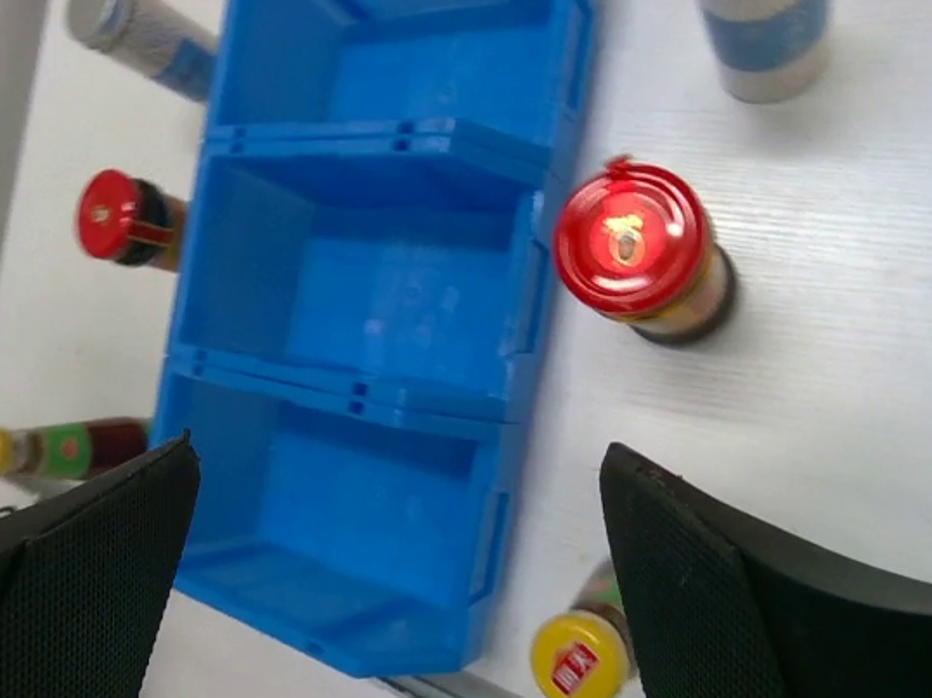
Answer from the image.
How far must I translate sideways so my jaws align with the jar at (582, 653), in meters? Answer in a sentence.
The side-to-side move that centers the gripper on the jar at (582, 653) is 0.060 meters right.
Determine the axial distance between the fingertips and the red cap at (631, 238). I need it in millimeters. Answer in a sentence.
Along the tool axis, the red cap at (631, 238) sits beyond the tool tip by 149 millimeters.
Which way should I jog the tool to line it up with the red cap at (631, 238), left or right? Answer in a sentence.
Relative to my fingers, the red cap at (631, 238) is on my right.
